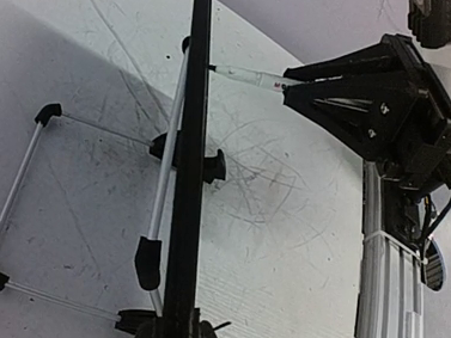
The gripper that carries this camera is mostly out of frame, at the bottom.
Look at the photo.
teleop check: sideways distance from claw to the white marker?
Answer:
right by 6.0 centimeters
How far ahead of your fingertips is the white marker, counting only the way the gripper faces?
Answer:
17.5 centimeters
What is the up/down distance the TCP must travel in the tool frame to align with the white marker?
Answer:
up by 0.6 centimeters
